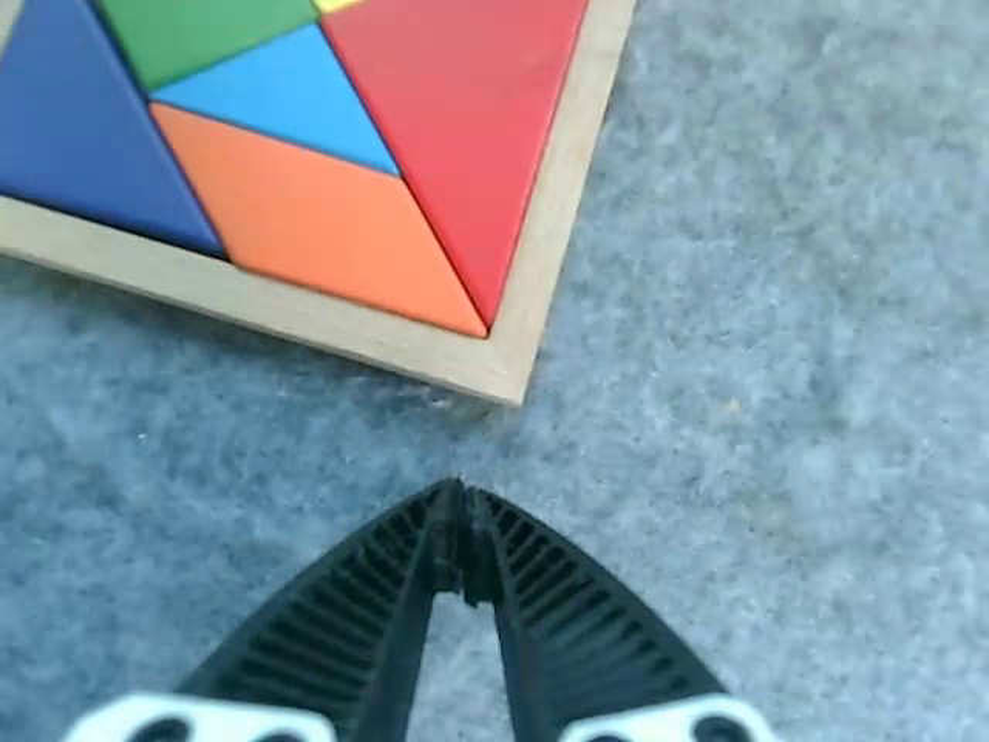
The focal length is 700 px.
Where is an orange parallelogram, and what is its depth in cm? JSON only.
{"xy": [303, 217], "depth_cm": 12.8}
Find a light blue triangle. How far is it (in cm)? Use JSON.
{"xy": [286, 88], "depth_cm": 13.1}
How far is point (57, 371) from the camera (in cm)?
12.8
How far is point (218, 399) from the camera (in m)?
0.131
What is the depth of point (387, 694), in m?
0.087
